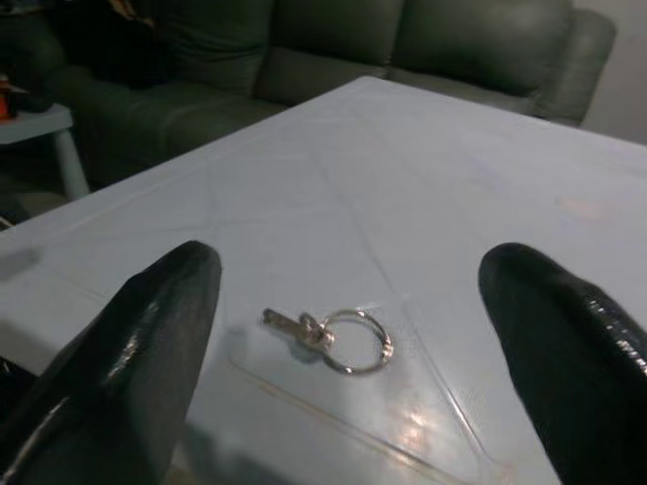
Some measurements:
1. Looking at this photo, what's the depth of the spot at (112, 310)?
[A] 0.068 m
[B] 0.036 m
A
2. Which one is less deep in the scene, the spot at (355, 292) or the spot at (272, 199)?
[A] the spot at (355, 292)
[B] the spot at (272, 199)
A
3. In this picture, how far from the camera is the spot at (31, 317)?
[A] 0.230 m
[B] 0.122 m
A
